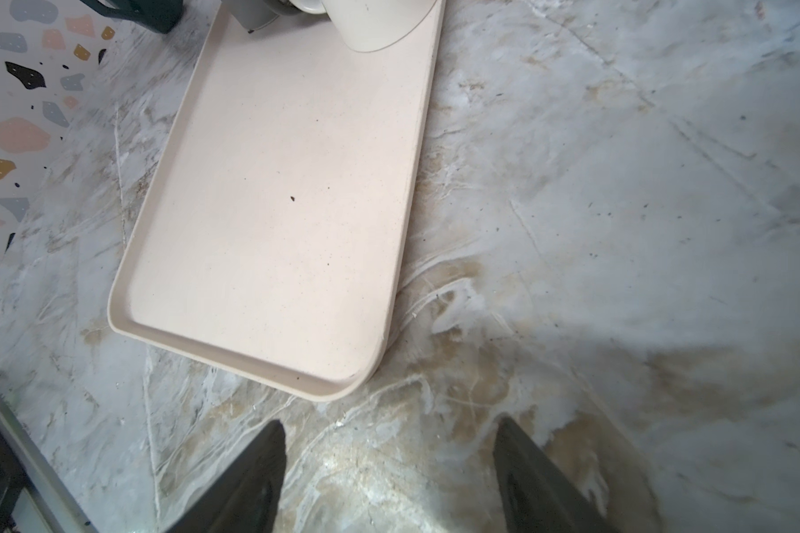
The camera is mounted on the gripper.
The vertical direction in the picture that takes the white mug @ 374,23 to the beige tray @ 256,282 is down.
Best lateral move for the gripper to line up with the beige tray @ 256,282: left.
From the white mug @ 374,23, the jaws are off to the right as seen in the photo.
